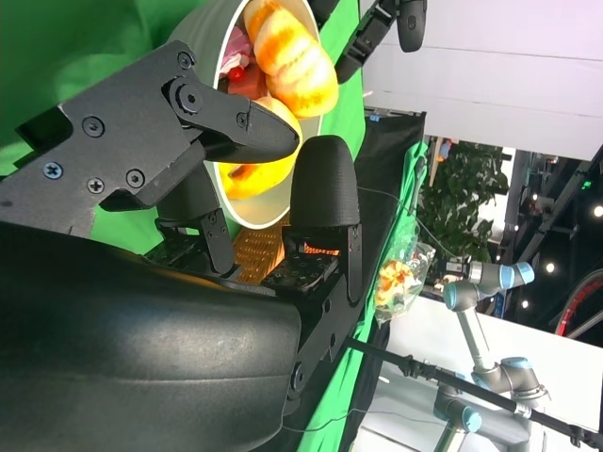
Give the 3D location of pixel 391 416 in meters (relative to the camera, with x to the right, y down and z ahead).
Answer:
(0.420, 0.954, 1.806)

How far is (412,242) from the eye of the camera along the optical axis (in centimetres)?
115.2

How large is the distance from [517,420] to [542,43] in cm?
187.5

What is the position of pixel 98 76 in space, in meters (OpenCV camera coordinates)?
(-0.143, -0.102, 0.248)

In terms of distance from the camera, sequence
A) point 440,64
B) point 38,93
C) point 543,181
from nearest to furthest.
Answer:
1. point 38,93
2. point 440,64
3. point 543,181

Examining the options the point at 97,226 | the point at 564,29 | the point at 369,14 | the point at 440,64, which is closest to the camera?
the point at 97,226

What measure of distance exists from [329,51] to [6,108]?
1.637 ft

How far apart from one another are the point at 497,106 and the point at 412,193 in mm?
1562

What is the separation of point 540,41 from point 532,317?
475.4 centimetres

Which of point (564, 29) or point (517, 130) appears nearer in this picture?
point (564, 29)

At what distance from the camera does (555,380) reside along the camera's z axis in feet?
5.602

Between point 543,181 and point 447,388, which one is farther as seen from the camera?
point 543,181

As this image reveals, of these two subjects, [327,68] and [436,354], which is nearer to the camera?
[327,68]

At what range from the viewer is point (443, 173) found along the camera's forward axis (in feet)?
14.513

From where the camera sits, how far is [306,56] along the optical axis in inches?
11.46

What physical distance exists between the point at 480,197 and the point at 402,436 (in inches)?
137.66

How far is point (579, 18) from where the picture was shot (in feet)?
5.847

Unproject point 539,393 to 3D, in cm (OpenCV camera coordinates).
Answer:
(98.3, 71.2, 153.1)

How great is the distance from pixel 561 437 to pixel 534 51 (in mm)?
1911

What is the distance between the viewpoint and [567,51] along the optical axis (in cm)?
193.0

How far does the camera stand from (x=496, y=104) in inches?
92.57

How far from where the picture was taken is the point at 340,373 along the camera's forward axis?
3.008 feet

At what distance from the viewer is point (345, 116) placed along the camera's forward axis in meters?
0.747
